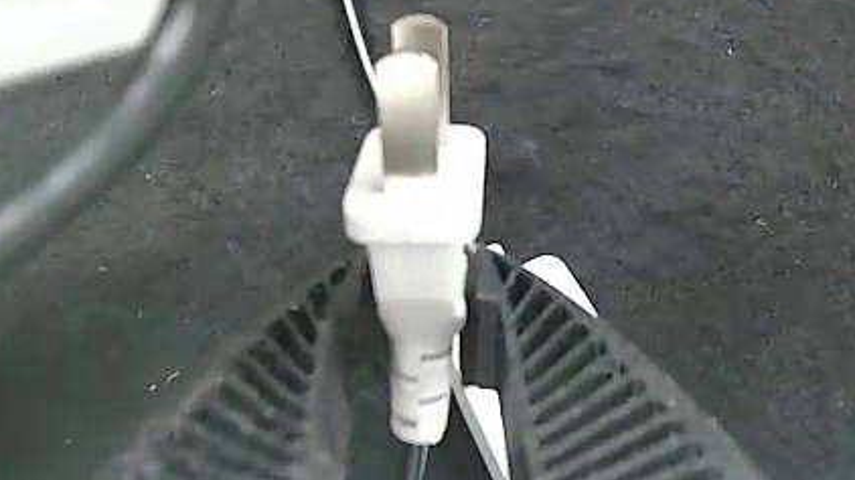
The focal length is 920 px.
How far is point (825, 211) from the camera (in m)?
0.213
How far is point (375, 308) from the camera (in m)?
0.123
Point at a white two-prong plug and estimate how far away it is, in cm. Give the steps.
Location: (412, 201)
Endpoints: (345, 217), (474, 239)
Apparent size = √((474 − 345)² + (239 − 217)²) = 131 px
Physical size ≈ 1.7 cm
Depth = focal length × physical size / apparent size = 920 × 1.7 / 131 = 11.9 cm
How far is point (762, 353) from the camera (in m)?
0.200
